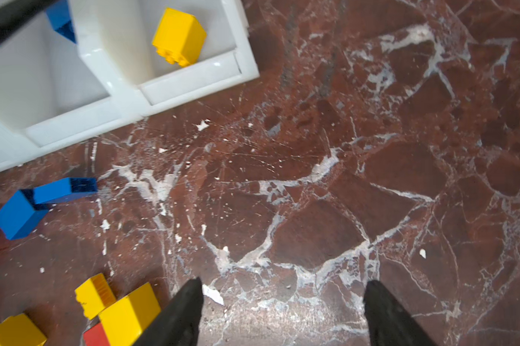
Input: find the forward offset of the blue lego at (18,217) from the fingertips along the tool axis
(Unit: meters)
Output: 0.15
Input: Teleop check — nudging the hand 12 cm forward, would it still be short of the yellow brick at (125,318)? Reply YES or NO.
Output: NO
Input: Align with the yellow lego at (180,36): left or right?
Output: left
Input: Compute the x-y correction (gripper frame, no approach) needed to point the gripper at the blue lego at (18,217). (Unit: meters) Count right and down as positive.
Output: (-0.27, 0.09)
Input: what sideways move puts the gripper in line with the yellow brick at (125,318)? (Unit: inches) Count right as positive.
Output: -5
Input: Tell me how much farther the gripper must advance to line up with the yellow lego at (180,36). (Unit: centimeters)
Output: 20
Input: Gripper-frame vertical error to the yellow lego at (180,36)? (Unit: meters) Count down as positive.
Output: -0.07
